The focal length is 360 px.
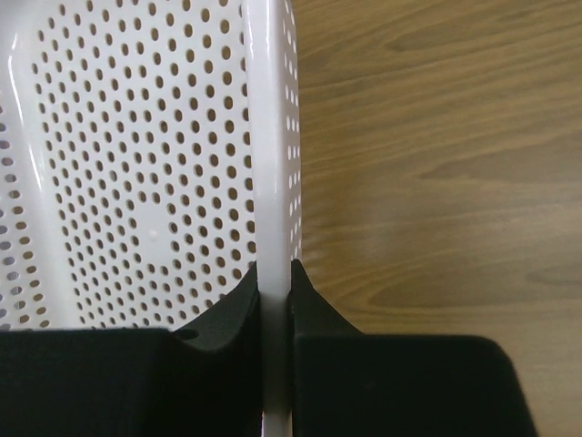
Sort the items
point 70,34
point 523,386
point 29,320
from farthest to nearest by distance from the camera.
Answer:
point 29,320 → point 70,34 → point 523,386

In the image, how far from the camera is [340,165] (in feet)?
0.815

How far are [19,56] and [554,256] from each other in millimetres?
377

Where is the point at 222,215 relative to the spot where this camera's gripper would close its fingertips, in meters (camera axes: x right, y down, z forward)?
(-0.039, -0.021, 0.072)

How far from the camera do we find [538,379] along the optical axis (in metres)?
0.208

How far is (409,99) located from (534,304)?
0.150 meters

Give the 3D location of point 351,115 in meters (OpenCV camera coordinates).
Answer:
(0.040, -0.076, 0.249)

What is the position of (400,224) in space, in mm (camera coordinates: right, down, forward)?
(71, 1, 235)

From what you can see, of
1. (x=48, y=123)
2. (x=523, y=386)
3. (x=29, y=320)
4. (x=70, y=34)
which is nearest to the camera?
(x=523, y=386)

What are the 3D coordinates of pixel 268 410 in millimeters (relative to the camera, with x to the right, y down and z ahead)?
(-8, 57, 108)

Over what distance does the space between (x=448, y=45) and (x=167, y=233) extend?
22.6cm

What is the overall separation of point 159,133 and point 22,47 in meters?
0.124

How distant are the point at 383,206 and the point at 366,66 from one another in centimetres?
9.9

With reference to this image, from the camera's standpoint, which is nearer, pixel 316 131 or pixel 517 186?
pixel 517 186

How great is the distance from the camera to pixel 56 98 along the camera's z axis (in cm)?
25.4

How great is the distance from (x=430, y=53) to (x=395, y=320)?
0.179 metres

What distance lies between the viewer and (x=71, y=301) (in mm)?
287

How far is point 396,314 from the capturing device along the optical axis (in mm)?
232

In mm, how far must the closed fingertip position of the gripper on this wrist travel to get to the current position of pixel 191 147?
112

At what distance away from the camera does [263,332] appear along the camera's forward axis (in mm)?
95

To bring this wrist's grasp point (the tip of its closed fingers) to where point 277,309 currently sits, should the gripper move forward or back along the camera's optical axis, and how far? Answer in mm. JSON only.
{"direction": "back", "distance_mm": 41}

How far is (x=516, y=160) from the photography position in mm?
218

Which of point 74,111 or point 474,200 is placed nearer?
point 474,200

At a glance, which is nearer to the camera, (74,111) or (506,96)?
(506,96)

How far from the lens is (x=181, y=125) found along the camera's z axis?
0.723 ft

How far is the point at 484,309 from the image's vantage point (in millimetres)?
218

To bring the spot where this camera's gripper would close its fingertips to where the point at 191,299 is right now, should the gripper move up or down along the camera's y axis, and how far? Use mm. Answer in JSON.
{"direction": "down", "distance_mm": 35}
